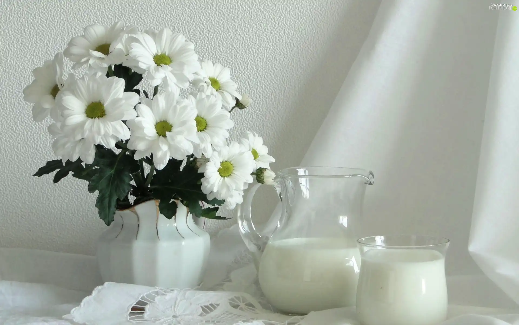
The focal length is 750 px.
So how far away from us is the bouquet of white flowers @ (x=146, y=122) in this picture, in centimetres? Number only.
65.2

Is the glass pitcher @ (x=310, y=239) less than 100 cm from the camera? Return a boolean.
true

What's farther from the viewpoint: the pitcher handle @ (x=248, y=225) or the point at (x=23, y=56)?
point at (x=23, y=56)

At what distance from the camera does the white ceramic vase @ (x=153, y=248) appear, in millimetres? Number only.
716

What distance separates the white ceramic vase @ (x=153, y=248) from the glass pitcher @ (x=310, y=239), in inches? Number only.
5.9

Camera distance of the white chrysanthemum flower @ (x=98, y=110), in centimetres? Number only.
64.6

